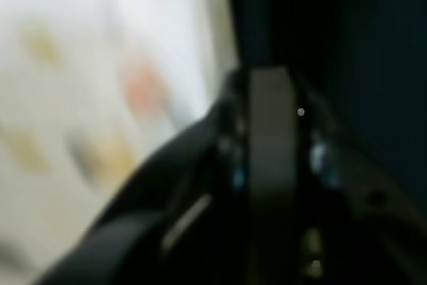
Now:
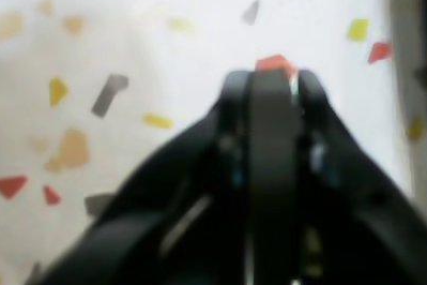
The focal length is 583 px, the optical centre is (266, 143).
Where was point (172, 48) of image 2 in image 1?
[32, 65]
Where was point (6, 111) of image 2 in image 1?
out of view
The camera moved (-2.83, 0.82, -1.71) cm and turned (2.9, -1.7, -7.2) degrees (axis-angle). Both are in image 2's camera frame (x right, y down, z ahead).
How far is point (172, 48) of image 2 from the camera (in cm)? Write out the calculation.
Match in image 1: (32, 65)
Lens distortion: small
Corrected for the turn = (32, 65) rotated by (-2.9, 1.7, 7.2) degrees = (63, 68)
Parallax in x = 63 - 172 = -109 px
Pixels from centre = 63 - 266 = -203 px
Depth = (focal length · move right - pixels from centre · move ahead) / parallax = (583 · (-2.83) - (-203) · (-1.71)) / (-109) = (-1649.89 - 347.13) / (-109) = -1997.02 / (-109) = 18.3 cm
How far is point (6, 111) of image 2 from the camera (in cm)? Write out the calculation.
Match in image 1: out of view, so can't triangulate
Estimated depth ≈ 17.5 cm
